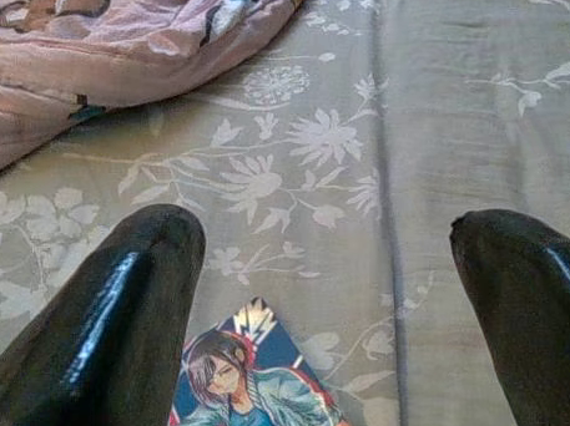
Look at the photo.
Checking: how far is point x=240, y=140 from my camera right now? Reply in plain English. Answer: The distance between the lens and point x=240, y=140 is 54.2 centimeters.
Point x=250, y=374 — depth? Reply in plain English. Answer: The range from the camera to point x=250, y=374 is 35.3 centimeters.
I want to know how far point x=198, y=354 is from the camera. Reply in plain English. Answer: The z-distance from the camera to point x=198, y=354 is 37.0 centimeters.
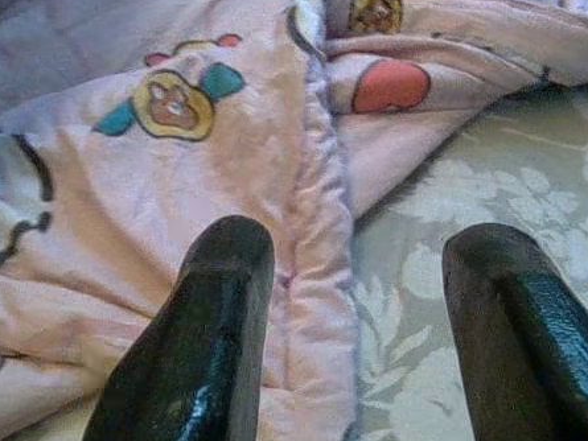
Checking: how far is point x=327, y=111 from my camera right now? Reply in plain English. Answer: The distance between the lens and point x=327, y=111 is 42.4 centimeters.
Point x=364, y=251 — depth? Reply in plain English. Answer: The range from the camera to point x=364, y=251 is 41.4 centimeters.
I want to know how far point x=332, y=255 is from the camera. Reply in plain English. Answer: The z-distance from the camera to point x=332, y=255 is 38.1 centimeters.
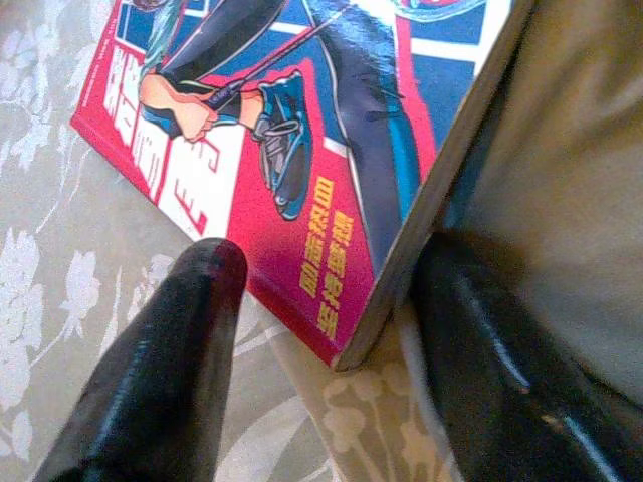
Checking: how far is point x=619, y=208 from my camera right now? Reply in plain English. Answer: The distance between the lens and point x=619, y=208 is 7.0 centimeters.
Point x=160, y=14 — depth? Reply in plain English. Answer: The range from the camera to point x=160, y=14 is 14.7 centimeters.
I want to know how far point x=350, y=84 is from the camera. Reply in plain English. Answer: The z-distance from the camera to point x=350, y=84 is 9.3 centimeters.
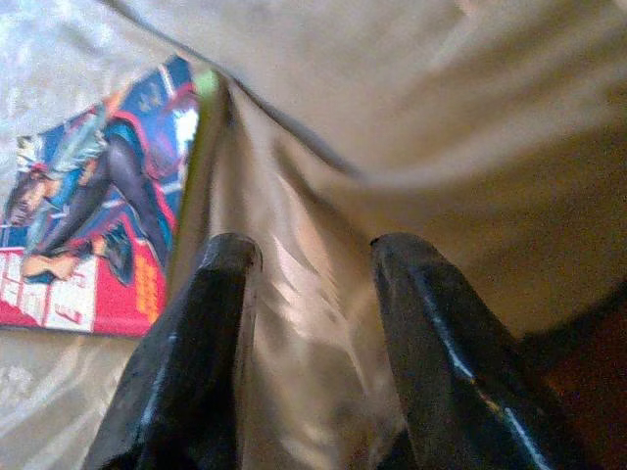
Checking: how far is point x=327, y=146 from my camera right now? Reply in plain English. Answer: The distance between the lens and point x=327, y=146 is 17.6 centimeters.
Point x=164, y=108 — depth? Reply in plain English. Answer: The range from the camera to point x=164, y=108 is 22.1 centimeters.
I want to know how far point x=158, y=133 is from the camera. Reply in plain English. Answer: The z-distance from the camera to point x=158, y=133 is 21.7 centimeters.
